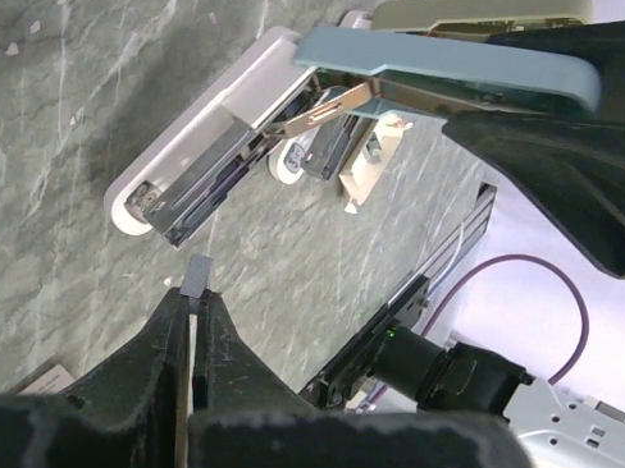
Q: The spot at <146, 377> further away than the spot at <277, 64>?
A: Nope
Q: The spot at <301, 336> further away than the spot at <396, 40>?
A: Yep
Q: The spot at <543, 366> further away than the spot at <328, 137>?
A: Yep
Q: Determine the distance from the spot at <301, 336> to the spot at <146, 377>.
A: 376mm
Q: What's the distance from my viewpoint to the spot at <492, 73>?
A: 188mm
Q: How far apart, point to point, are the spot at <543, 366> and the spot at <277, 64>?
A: 793mm
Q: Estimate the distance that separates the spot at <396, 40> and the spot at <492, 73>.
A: 36mm
